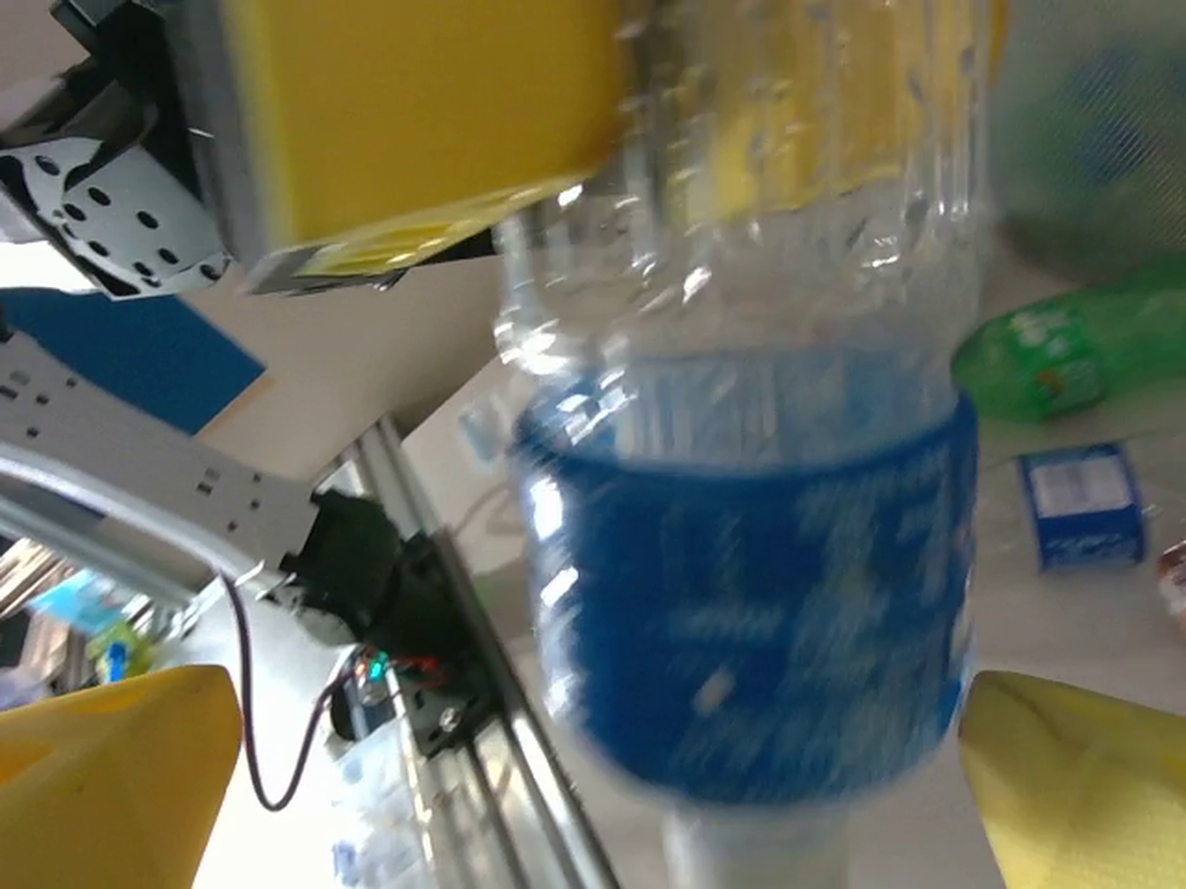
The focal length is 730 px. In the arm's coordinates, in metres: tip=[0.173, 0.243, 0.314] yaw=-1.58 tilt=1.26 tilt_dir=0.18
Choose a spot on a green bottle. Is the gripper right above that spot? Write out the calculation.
Green bottle: at (1064, 352)
Spot straight below the gripper: below the image
Gap right in the image ≈ 0.132 m
Gap up in the image ≈ 0.242 m
Image right, in the arm's axes = (cos(yaw), sin(yaw)) = (cos(-1.58), sin(-1.58)) = (-0.009, -1.000)
Image up, in the arm's axes = (-sin(yaw), cos(yaw)) = (1.000, -0.009)
Move = gap right × image right + gap up × image up = 0.132 × (-0.009, -1.000) + 0.242 × (1.000, -0.009) = (0.241, -0.134) m
New position = tip + move = (0.173, 0.243) + (0.241, -0.134) = (0.414, 0.109) m
Length of the move = √(0.241² + (-0.134)²) = 0.276 m
Lined up (within 0.02 m)? 0.276 ≥ 0.02, so no
